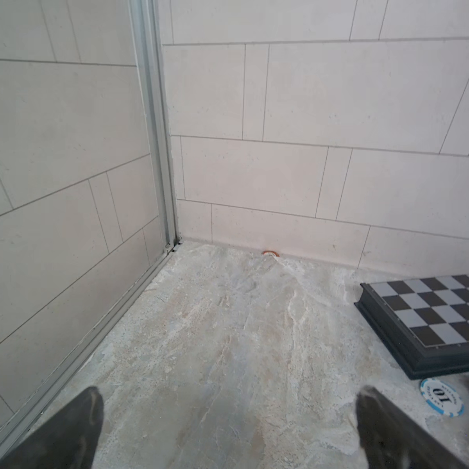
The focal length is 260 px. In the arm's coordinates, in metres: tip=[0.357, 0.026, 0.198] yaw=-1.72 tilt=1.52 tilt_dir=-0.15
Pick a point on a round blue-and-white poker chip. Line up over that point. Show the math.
Round blue-and-white poker chip: pixel (440, 394)
Spot straight below the gripper: below the image
Gap right in the image: about 0.243 m
Gap up in the image: about 0.119 m
Image right, in the arm's axes = (cos(yaw), sin(yaw)) = (cos(-1.72), sin(-1.72)) = (-0.149, -0.989)
Image up, in the arm's axes = (-sin(yaw), cos(yaw)) = (0.989, -0.149)
Move = gap right * image right + gap up * image up = 0.243 * (-0.149, -0.989) + 0.119 * (0.989, -0.149) = (0.081, -0.258) m
Target = tip + move = (0.357, 0.026) + (0.081, -0.258) = (0.438, -0.232) m
Length of the move = sqrt(0.081^2 + (-0.258)^2) = 0.270 m
Lined up before the move (within 0.02 m)? 0.270 >= 0.02, so no
